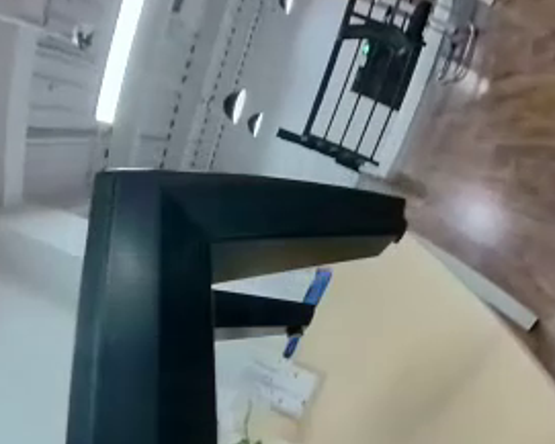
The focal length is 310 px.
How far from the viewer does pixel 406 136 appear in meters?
3.40

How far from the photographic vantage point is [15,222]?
1.48m

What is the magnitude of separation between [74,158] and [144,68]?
1268 mm

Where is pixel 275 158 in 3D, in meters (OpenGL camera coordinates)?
(-0.021, 1.283, -6.700)

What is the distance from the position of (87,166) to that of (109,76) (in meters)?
1.36

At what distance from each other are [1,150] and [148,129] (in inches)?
115.56

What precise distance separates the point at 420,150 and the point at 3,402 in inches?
138.78

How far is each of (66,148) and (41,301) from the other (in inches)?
75.85

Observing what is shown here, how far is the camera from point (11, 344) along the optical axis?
91.7cm

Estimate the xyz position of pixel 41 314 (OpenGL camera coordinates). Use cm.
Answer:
(-114.8, -39.9, -117.8)

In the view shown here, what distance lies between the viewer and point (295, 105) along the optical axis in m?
6.47

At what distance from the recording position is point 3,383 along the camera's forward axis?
2.396 ft

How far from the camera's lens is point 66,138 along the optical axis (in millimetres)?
2553

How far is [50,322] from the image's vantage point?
1159 millimetres

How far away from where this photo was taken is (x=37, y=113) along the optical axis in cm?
210.0

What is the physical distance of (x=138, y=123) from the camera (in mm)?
3363

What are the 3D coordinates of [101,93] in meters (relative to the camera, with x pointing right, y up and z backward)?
(-1.170, 1.016, -2.044)
